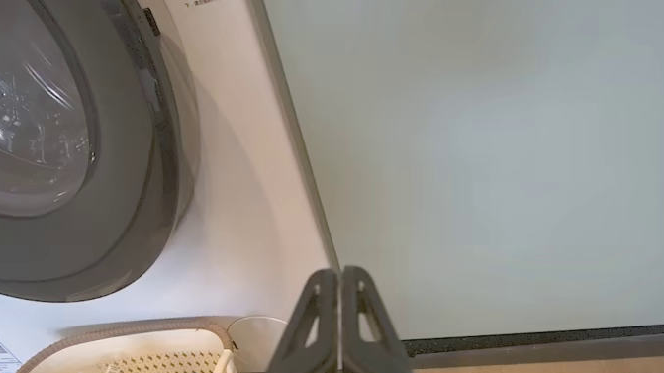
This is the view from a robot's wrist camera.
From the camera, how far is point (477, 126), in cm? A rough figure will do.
40
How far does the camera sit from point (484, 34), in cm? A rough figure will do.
36
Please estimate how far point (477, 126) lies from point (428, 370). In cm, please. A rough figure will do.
36
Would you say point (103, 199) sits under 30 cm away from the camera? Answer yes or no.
no
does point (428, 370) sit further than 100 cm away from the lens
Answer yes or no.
no
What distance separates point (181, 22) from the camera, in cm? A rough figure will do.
38
